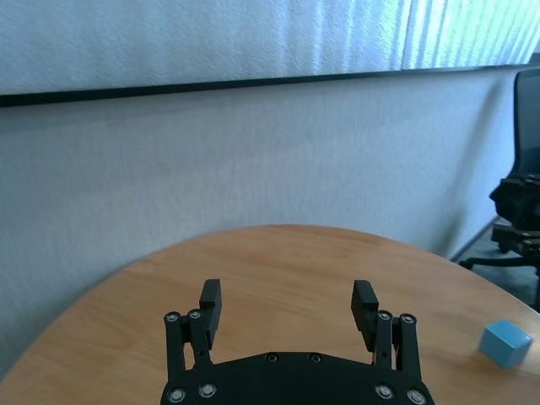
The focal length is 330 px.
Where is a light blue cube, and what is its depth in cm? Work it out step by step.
Position in the image: (506, 342)
Edge pixels: (493, 361), (515, 325)
Size in the image = sqrt((515 - 493)^2 + (361 - 325)^2) = 42 px
Actual size: about 4.4 cm
Distance = focal length * actual size / size in the image = 330 * 4.4 / 42 = 34.6 cm
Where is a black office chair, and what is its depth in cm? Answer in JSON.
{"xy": [519, 212], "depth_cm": 137.6}
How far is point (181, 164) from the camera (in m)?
0.506
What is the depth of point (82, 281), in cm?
46.0
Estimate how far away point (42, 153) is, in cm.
37.8
